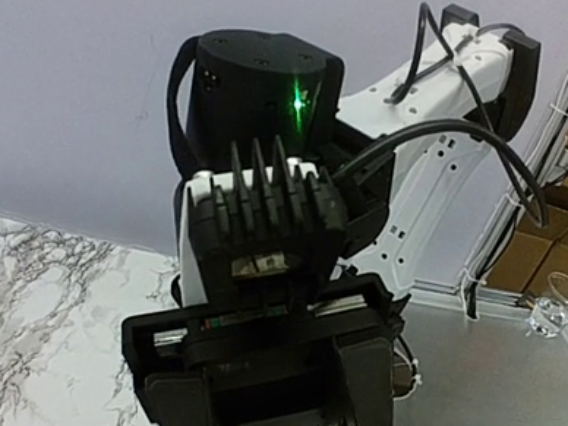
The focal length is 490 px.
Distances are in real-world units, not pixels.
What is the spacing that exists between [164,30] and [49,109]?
20.9 cm

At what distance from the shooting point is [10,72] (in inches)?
24.40

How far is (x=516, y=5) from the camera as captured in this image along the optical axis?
0.57 metres

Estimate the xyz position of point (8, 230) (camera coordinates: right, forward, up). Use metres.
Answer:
(-0.402, 0.644, -0.024)

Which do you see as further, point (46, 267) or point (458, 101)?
point (46, 267)

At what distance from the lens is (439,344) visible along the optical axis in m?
0.69

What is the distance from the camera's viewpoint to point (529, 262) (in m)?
2.23

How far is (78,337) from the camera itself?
1.738 ft

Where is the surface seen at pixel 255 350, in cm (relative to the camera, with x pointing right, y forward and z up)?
(-1.0, 16.0, -4.6)

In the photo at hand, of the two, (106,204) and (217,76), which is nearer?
(217,76)

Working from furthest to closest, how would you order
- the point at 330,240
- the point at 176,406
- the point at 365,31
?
1. the point at 365,31
2. the point at 176,406
3. the point at 330,240

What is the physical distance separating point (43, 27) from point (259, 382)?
0.61 meters

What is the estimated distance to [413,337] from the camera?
68.8 centimetres

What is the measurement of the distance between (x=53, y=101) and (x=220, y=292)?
0.62 m

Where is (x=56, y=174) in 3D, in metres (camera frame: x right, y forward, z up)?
(-0.348, 0.702, 0.058)

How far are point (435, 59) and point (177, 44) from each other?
377 mm

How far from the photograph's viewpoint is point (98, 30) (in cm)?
59.6

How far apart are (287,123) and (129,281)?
0.49 metres

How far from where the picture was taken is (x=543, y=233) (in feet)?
7.02

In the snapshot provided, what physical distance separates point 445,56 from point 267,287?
0.28m

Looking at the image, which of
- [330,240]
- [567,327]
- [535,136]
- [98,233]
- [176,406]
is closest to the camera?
[330,240]

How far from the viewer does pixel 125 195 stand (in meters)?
0.72

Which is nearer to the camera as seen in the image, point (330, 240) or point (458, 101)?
point (330, 240)
